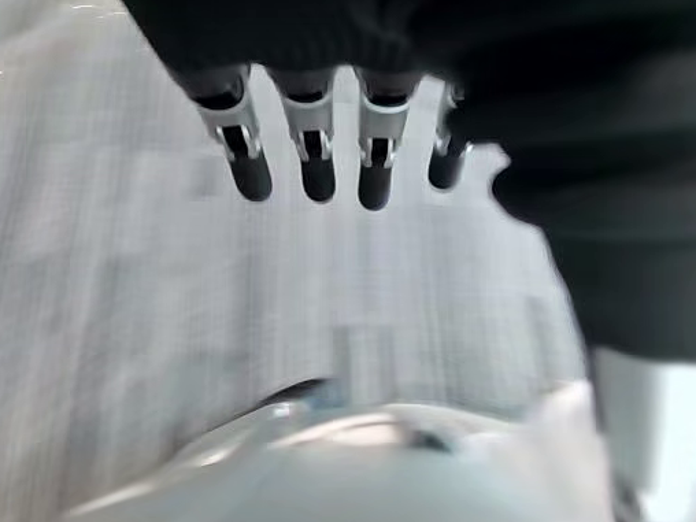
- camera range to the surface at (506, 188): 7.2 centimetres
- Euclidean distance the surface at (121, 450) to the surface at (506, 188): 54.9 centimetres
- camera proximity the surface at (121, 450) vs the surface at (444, 348): The surface at (121, 450)
- spatial distance the surface at (247, 273) to the surface at (276, 241): 6.0 centimetres
- estimated depth of the surface at (125, 425): 48.9 centimetres
